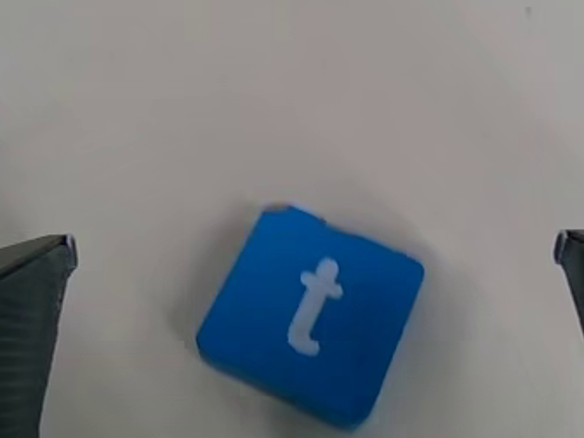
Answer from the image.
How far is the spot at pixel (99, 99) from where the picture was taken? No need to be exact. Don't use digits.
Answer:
Sixteen centimetres
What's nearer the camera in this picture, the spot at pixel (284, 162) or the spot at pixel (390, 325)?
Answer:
The spot at pixel (390, 325)
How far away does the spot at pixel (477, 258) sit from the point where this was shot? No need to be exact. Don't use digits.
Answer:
Fourteen centimetres
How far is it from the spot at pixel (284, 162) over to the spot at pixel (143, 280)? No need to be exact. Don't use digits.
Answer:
Four centimetres
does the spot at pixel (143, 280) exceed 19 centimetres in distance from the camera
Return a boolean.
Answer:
False
